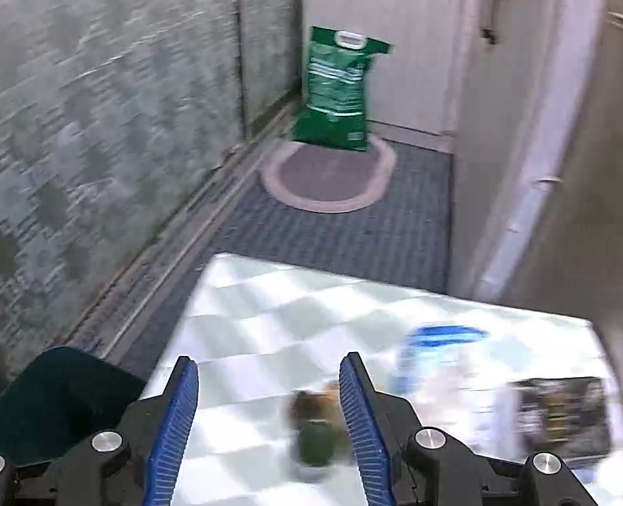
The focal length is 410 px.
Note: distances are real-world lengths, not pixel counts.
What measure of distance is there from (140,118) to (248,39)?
0.471 metres

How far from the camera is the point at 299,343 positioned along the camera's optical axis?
0.263 metres

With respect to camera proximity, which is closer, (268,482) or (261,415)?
(268,482)

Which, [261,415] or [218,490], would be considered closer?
[218,490]

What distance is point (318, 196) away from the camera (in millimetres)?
1185

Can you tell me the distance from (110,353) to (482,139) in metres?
0.877

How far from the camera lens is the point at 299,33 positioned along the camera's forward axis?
140.6 cm

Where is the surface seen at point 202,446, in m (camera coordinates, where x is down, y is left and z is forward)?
(0.108, 0.058, 0.200)

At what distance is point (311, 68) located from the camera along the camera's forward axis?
1.291 m

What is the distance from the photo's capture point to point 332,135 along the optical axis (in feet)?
4.502

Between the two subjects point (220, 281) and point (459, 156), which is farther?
point (459, 156)

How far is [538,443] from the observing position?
18.7 cm

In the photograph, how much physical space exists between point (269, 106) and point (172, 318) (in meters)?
0.832

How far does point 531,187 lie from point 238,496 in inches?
21.20

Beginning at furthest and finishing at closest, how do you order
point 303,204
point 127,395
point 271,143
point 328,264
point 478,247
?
point 271,143, point 303,204, point 328,264, point 478,247, point 127,395

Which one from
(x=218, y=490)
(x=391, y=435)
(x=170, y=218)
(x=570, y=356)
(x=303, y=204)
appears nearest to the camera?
(x=391, y=435)

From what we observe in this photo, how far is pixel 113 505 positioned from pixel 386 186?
1.249 meters

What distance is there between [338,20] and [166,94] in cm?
81.1

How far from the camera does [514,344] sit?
0.258 meters

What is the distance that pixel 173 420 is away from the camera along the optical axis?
86 mm

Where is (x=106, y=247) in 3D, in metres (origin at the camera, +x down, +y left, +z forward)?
(-0.012, 0.369, 0.663)

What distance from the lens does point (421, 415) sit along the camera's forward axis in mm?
206

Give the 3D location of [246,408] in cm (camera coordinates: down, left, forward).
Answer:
(9.2, 3.7, 22.5)
